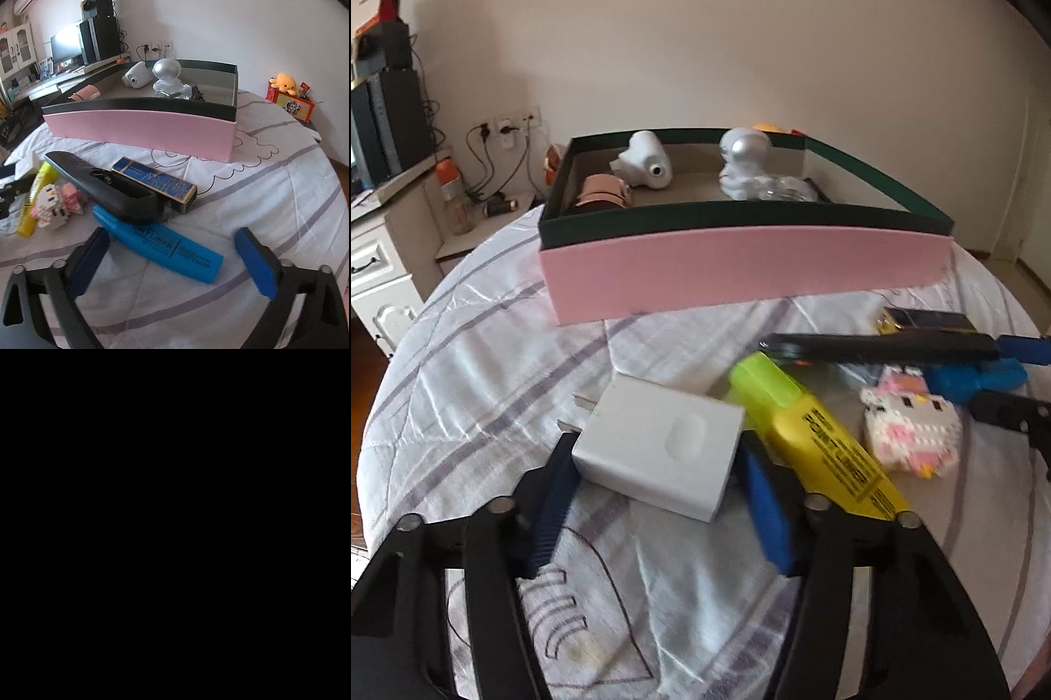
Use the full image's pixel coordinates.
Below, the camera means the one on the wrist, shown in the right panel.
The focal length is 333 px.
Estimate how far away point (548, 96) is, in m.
0.84
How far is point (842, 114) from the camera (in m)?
0.99
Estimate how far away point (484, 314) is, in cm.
17.2
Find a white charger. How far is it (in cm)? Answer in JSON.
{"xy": [664, 448], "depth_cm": 9.9}
